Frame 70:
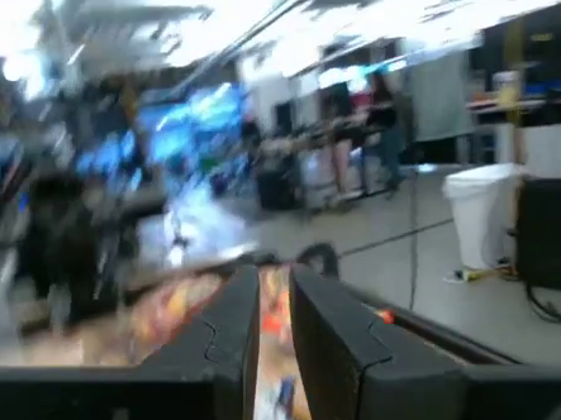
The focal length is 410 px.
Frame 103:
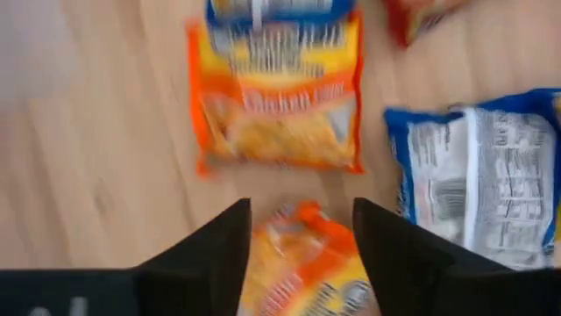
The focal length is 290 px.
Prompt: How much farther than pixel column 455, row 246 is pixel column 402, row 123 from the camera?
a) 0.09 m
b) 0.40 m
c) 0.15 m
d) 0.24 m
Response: c)

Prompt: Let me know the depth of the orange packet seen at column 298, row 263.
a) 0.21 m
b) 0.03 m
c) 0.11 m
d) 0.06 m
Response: a)

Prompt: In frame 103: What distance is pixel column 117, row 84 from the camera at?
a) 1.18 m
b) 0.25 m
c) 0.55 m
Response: b)

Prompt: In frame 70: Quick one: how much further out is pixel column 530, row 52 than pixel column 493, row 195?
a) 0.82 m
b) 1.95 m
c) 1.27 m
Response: c)

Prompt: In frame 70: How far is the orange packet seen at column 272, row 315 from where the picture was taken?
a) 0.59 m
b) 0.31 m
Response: a)

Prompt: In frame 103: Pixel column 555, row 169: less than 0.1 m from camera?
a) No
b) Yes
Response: a)

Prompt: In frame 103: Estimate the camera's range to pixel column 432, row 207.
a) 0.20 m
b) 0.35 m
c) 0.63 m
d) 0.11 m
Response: a)

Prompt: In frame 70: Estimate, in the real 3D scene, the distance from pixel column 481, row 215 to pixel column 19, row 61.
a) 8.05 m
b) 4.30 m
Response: b)

